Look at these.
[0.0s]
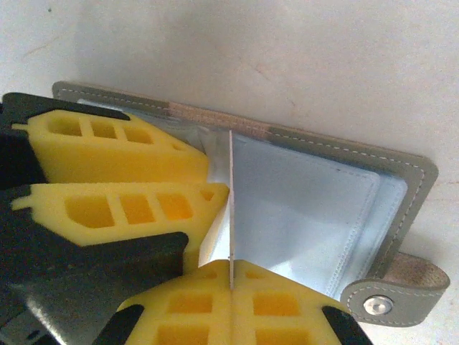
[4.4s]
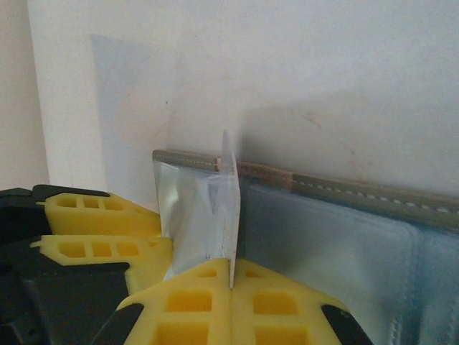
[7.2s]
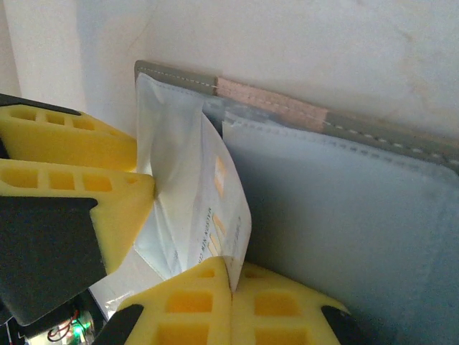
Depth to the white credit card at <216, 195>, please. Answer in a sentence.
The depth of the white credit card at <216, 195> is 0.090 m.
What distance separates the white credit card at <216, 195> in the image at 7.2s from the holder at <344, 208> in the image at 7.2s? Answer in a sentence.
The straight-line distance between the white credit card at <216, 195> in the image at 7.2s and the holder at <344, 208> in the image at 7.2s is 0.040 m.
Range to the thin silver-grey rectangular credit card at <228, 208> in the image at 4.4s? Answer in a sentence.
Measured from the camera, the thin silver-grey rectangular credit card at <228, 208> in the image at 4.4s is 0.115 m away.
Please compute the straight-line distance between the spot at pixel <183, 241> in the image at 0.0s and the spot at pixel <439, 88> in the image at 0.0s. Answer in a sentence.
Going straight from the spot at pixel <183, 241> in the image at 0.0s to the spot at pixel <439, 88> in the image at 0.0s covers 0.088 m.
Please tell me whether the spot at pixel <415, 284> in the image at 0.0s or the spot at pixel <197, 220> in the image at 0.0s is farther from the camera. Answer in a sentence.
Between the spot at pixel <415, 284> in the image at 0.0s and the spot at pixel <197, 220> in the image at 0.0s, the object deeper in the scene is the spot at pixel <415, 284> in the image at 0.0s.
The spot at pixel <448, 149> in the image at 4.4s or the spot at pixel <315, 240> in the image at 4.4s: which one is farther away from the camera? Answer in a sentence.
Of the spot at pixel <448, 149> in the image at 4.4s and the spot at pixel <315, 240> in the image at 4.4s, the one sitting further away is the spot at pixel <315, 240> in the image at 4.4s.
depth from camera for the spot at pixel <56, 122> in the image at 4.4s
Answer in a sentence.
The distance between the lens and the spot at pixel <56, 122> in the image at 4.4s is 0.428 m.
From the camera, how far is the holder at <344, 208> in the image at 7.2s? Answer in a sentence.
Seen from the camera, the holder at <344, 208> in the image at 7.2s lies at a depth of 0.066 m.
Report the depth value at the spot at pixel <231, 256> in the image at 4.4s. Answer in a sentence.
Along the camera's viewing axis, the spot at pixel <231, 256> in the image at 4.4s is 0.090 m out.
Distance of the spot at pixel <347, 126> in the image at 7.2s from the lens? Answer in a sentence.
The spot at pixel <347, 126> in the image at 7.2s appears at a camera distance of 0.063 m.
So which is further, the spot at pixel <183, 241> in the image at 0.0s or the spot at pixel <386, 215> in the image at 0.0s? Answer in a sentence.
Between the spot at pixel <183, 241> in the image at 0.0s and the spot at pixel <386, 215> in the image at 0.0s, the one lying at greater depth is the spot at pixel <386, 215> in the image at 0.0s.
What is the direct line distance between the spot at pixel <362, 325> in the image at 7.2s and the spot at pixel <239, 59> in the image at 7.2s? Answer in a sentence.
Going straight from the spot at pixel <362, 325> in the image at 7.2s to the spot at pixel <239, 59> in the image at 7.2s covers 0.080 m.
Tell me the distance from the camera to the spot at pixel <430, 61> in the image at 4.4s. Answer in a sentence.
The camera is separated from the spot at pixel <430, 61> in the image at 4.4s by 0.064 m.
